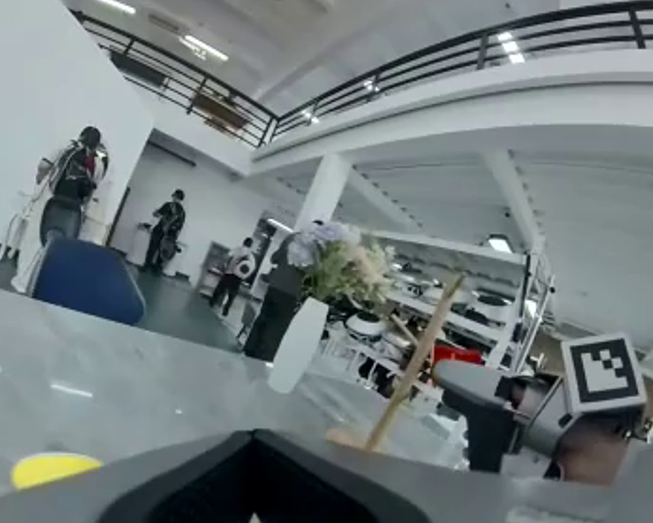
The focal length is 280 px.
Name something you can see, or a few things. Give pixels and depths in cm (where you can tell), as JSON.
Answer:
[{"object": "figures", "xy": [82, 176]}, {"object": "mug tree", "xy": [410, 376], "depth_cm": 45.9}, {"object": "yellow cup", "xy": [57, 471]}]

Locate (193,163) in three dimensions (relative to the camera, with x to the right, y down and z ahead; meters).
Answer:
(-2.408, -1.927, 4.876)

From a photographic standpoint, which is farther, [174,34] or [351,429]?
[174,34]

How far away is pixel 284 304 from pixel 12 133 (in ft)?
11.006

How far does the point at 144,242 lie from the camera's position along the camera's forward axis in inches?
178.84

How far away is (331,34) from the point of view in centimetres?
466.2

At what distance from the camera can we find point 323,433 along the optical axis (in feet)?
1.551

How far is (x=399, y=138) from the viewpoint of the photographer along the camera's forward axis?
2.428 metres

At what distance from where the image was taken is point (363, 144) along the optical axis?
9.015 ft

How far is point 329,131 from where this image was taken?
3.204 m

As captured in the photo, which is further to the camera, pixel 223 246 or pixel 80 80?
pixel 223 246

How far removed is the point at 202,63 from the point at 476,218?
23.834ft

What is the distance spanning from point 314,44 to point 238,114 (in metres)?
2.146

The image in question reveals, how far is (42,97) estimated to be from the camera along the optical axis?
71.81 inches

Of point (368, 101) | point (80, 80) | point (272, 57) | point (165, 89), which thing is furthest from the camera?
point (272, 57)

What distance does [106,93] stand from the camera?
7.435 ft

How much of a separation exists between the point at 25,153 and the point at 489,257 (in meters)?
4.131

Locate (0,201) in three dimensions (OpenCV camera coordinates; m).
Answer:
(-3.258, -0.770, 1.724)
